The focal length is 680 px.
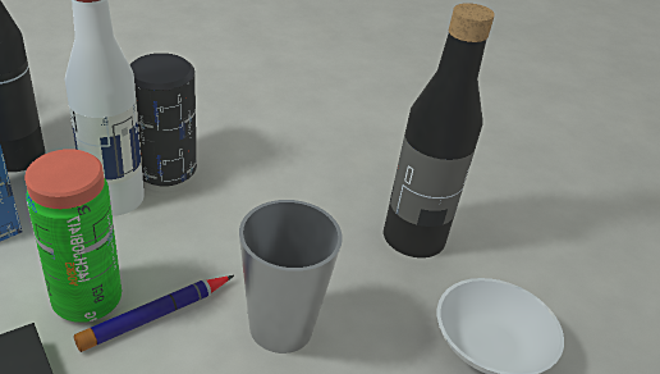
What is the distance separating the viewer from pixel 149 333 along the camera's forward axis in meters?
0.541

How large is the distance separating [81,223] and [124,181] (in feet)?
0.514

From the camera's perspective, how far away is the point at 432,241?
25.05 inches

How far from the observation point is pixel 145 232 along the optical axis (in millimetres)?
630

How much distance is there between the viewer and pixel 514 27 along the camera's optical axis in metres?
1.053

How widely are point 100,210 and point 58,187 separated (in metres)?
0.037

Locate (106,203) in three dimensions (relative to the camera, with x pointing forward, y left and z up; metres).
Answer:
(0.487, 0.165, -0.012)

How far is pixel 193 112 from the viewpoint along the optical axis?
65.5 cm

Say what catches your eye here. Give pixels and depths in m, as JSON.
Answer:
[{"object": "bottle", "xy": [102, 91], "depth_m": 0.556}]

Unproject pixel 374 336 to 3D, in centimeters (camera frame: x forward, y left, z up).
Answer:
(56.9, -3.6, -12.4)

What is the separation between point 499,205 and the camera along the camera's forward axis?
0.721 m

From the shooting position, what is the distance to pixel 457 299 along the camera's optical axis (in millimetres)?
588

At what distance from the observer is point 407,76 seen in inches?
35.82
